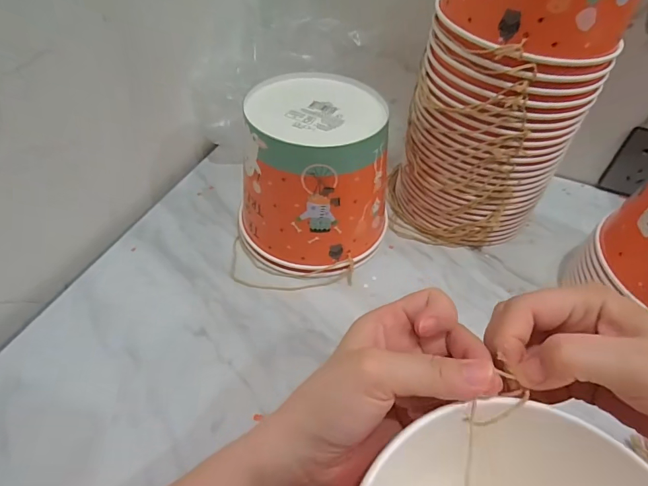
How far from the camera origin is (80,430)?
32.1cm

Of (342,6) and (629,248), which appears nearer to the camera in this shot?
(629,248)

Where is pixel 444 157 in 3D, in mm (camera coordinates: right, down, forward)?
(120, -85, 402)

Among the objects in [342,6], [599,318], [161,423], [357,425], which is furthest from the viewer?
[342,6]

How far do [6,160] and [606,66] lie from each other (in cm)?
49.0

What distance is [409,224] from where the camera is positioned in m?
0.479

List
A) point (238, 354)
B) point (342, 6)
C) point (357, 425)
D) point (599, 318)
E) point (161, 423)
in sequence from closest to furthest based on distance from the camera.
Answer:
point (357, 425) → point (599, 318) → point (161, 423) → point (238, 354) → point (342, 6)

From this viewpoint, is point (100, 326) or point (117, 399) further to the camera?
point (100, 326)

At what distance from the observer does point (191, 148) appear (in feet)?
1.710

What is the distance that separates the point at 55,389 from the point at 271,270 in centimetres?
20.2

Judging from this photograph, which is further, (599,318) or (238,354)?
(238,354)

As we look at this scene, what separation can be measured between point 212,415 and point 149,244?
20.0 cm

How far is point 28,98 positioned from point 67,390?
0.230 metres

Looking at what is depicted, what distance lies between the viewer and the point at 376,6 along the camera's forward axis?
59.7 centimetres

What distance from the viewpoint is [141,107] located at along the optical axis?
42.8cm

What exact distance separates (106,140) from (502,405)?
398 millimetres

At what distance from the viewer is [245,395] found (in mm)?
346

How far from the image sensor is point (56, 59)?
1.115ft

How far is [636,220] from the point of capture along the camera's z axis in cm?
32.7

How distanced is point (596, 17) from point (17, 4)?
1.357 ft

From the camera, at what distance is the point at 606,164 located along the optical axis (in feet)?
1.702

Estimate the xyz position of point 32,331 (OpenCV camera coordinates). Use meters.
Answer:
(-0.256, 0.078, 0.377)

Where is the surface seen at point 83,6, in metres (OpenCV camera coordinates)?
(-0.196, -0.193, 0.348)
